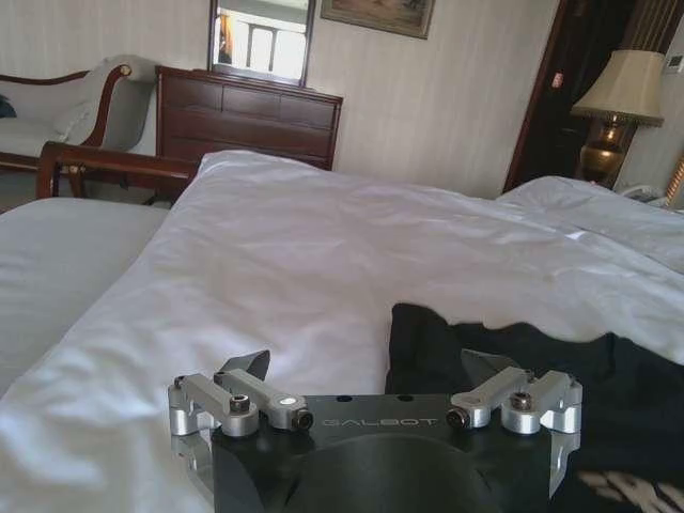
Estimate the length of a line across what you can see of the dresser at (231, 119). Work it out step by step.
Physical size ≈ 113.4 cm
Edges: (158, 111), (336, 131)
Apparent size = √((336 - 158)² + (131 - 111)²) = 179 px
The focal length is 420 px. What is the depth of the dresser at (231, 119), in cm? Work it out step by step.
Depth = focal length · physical size / apparent size = 420 · 113.4 / 179 = 266.1 cm
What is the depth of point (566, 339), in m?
0.516
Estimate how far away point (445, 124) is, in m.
3.373
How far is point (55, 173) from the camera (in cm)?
127.8
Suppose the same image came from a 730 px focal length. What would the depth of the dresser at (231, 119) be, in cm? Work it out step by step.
Depth = focal length · physical size / apparent size = 730 · 113.4 / 179 = 462.5 cm
